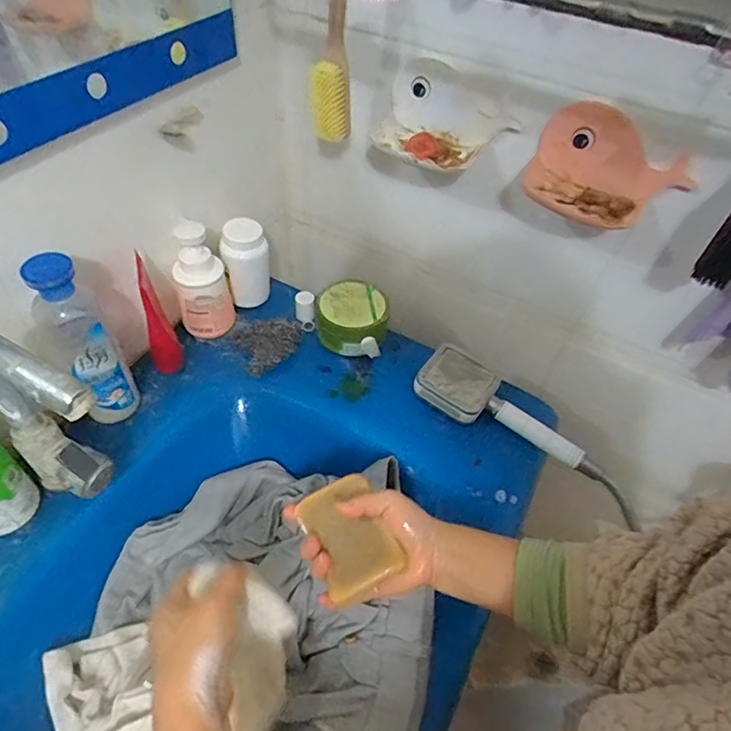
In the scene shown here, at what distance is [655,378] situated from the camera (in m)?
0.685

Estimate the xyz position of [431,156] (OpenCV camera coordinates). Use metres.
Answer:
(0.076, -0.240, 0.589)

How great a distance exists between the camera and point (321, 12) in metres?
0.599

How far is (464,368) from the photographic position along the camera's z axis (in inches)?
26.09

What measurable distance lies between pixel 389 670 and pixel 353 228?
22.80 inches

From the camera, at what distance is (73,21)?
0.761m

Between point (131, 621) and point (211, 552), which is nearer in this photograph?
point (131, 621)

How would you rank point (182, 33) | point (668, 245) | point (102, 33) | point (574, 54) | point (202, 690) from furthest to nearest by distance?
point (102, 33) > point (668, 245) > point (182, 33) > point (574, 54) > point (202, 690)

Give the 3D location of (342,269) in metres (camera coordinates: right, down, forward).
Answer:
(-0.037, -0.157, 0.840)

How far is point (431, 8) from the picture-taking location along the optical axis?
533 mm

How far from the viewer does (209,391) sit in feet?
2.173

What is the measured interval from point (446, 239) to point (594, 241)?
193 millimetres

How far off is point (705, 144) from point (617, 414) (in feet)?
1.277

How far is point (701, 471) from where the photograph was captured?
75.5 centimetres

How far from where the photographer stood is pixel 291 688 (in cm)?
49.9

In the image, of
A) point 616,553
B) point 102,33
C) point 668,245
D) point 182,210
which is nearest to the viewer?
point 616,553

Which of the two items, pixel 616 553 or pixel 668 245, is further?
pixel 668 245

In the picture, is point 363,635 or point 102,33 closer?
point 363,635

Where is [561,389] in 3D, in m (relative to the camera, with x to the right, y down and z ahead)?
(0.295, 0.035, 0.772)

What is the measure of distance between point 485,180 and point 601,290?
200 mm

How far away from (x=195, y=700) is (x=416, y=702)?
23.4 cm

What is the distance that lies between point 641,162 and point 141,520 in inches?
26.47

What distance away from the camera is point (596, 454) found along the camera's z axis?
82.3 cm
